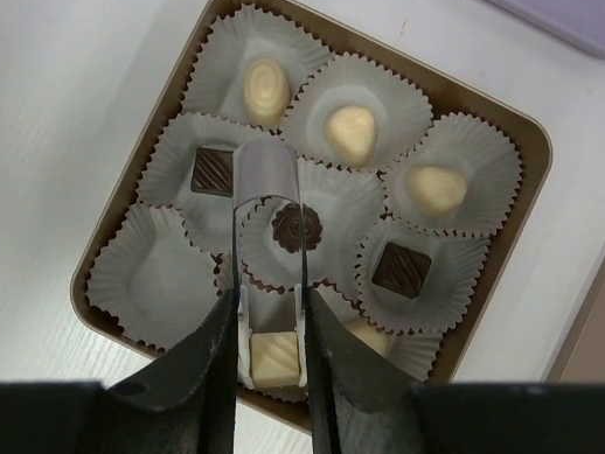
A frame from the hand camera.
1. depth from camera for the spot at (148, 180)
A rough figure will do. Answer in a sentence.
I'd estimate 238 mm.
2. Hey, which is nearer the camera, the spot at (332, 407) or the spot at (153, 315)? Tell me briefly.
The spot at (332, 407), I think.
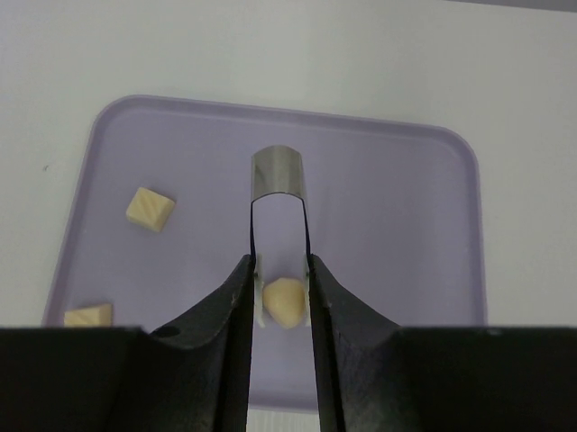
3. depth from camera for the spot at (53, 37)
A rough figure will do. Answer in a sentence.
I'd estimate 307 mm.
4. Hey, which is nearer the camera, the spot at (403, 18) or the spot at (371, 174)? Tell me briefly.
The spot at (371, 174), I think.
